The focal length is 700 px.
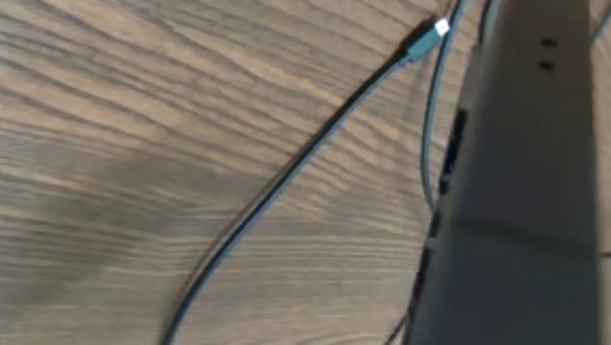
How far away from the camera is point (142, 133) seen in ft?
0.932

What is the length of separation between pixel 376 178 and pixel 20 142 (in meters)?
0.226

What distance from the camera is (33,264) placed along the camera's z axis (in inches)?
11.12

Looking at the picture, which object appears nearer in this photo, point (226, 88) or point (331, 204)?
point (226, 88)

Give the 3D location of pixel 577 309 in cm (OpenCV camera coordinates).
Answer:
(2.4, 1.2, 6.1)

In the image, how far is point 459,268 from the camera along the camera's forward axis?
2.59 inches

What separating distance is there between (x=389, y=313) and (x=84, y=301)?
0.982ft

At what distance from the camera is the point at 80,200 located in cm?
28.1

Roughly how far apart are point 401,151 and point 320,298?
0.376 feet

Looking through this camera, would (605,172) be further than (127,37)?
Yes

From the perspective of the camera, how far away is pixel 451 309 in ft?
0.203

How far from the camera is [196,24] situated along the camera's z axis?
27.4 cm

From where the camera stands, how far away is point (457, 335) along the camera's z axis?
6.0 cm

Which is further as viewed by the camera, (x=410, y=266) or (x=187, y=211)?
(x=410, y=266)

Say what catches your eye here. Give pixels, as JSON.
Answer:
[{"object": "dark slab", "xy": [519, 292]}]

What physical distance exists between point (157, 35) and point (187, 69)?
0.022 metres

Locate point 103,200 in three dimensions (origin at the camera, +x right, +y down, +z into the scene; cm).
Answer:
(-8.3, 1.2, 29.0)

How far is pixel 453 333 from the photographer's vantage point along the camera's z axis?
60 mm
